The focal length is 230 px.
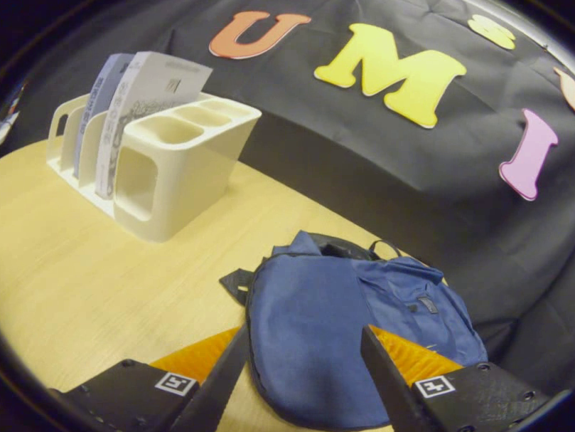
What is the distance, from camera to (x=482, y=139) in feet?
1.36

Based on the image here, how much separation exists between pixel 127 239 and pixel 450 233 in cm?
70.4

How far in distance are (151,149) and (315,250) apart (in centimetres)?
24.8

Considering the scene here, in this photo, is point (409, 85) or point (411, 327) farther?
point (409, 85)

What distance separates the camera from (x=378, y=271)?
12.21 inches

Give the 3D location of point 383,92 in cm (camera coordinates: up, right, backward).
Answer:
(37.8, 23.9, -50.2)

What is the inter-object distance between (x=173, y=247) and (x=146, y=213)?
64 millimetres

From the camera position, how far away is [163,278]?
0.772 feet

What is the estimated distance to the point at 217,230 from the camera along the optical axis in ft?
1.18

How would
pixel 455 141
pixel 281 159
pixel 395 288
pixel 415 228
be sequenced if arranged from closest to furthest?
pixel 395 288, pixel 455 141, pixel 415 228, pixel 281 159

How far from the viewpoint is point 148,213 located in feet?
0.84

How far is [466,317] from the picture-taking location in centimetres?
27.4

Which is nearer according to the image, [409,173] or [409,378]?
[409,378]

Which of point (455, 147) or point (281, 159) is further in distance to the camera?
point (281, 159)

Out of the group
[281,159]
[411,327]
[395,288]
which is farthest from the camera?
[281,159]

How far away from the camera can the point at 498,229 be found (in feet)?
1.48

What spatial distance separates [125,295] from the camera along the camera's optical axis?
18.7 centimetres

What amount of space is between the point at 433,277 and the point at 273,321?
31.6 cm

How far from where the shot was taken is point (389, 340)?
0.361ft

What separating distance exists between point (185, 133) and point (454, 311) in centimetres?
52.4

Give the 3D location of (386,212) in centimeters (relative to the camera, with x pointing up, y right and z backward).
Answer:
(1.7, 26.1, -58.5)

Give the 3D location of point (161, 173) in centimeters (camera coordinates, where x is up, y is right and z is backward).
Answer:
(5.5, -13.1, -21.7)

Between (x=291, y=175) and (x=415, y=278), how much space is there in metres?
0.45
